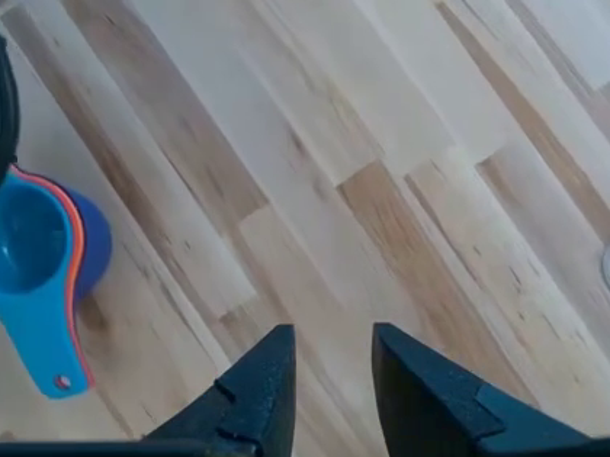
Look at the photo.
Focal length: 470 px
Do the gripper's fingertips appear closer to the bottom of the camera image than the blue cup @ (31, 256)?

Yes.

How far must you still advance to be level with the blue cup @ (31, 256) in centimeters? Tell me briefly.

18.8 centimetres in the pointing direction.

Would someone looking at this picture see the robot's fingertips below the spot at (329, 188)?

Yes.

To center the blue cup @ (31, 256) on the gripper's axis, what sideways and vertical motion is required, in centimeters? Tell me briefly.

Shift 18.0 centimetres to the left and 4.6 centimetres down.

